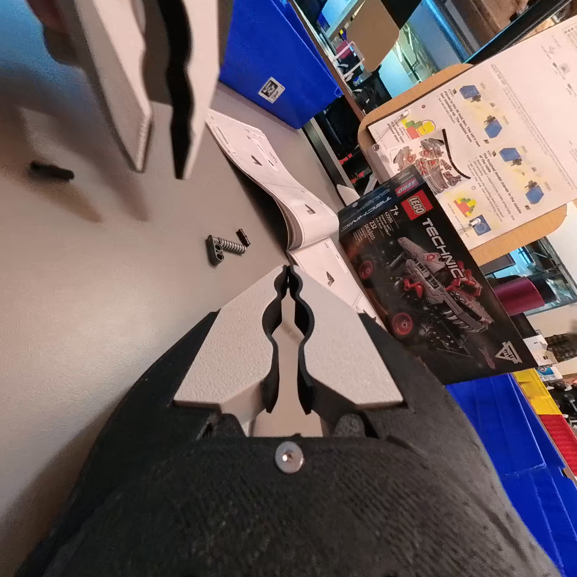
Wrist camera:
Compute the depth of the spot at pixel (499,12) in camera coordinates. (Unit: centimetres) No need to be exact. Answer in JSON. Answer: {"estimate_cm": 406}
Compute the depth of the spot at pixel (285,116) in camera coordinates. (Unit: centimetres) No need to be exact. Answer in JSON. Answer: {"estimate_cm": 45}
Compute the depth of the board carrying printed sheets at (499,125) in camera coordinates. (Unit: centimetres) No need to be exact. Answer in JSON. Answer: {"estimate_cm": 42}
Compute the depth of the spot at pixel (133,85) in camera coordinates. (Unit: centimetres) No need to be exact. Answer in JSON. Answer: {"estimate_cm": 10}
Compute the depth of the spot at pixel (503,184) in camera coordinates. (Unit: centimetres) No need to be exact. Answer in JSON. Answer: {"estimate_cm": 41}
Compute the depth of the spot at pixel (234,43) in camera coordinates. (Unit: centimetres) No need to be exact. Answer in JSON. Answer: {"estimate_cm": 29}
